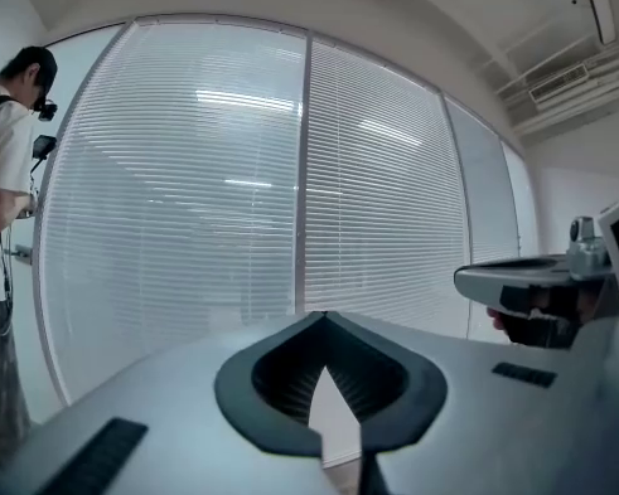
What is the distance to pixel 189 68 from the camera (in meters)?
0.553

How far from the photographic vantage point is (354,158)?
2.418 feet

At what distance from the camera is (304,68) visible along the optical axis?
0.677 m

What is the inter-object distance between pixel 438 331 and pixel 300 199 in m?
0.969

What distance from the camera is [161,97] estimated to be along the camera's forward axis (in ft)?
1.757

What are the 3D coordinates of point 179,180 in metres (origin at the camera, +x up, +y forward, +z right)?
(0.224, 0.577, -0.461)

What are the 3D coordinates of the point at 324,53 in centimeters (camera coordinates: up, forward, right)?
(102.0, 70.4, 6.4)

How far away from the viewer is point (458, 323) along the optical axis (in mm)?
902

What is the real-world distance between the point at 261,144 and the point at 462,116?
4.865 feet

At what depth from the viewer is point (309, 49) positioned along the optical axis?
67.8cm

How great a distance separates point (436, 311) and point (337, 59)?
1441 millimetres

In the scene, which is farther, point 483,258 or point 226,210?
point 483,258

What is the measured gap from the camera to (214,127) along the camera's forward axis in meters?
0.601

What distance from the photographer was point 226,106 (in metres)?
0.606

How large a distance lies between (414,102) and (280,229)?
1090mm

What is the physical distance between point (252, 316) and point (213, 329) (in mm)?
143

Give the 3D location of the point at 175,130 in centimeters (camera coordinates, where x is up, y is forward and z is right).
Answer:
(42.8, 56.3, -51.7)

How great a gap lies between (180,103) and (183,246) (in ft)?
1.874

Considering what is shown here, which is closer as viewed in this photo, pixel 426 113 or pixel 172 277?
pixel 172 277

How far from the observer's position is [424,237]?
828 millimetres
